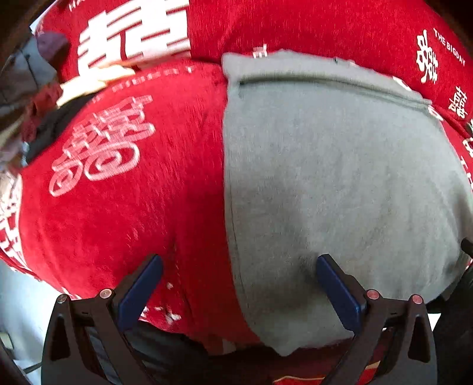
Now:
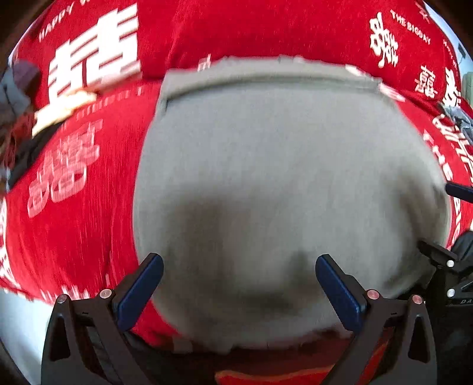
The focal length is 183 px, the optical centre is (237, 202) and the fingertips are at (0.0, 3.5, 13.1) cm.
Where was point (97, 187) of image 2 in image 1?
[156, 168]
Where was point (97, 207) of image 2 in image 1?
[158, 193]
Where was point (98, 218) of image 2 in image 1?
[160, 206]
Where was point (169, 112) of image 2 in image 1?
[243, 96]
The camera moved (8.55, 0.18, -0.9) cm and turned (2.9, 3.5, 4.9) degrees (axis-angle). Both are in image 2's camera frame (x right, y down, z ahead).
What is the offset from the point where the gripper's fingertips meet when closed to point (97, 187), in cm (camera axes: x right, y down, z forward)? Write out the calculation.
Same point in image 1: (156, 168)
Lens distortion: too large to triangulate
Depth ≈ 20.5 cm
Right of the camera ≈ -20.1 cm
Down from the camera ≈ -2.2 cm
From the fingertips = (right, down, depth) - fingertips = (-20.1, -2.2, 20.5) - (0.0, 3.5, 13.1) = (-20.1, -5.7, 7.4) cm
Would closing now pinch that exact spot? no
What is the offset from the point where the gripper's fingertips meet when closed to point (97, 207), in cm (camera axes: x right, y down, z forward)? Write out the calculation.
Same point in image 1: (158, 193)
Lens distortion: too large to triangulate
Depth ≈ 19.1 cm
Right of the camera ≈ -18.6 cm
Down from the camera ≈ 0.6 cm
From the fingertips = (right, down, depth) - fingertips = (-18.6, 0.6, 19.1) - (0.0, 3.5, 13.1) = (-18.6, -2.9, 6.0) cm
Would closing now pinch that exact spot? no
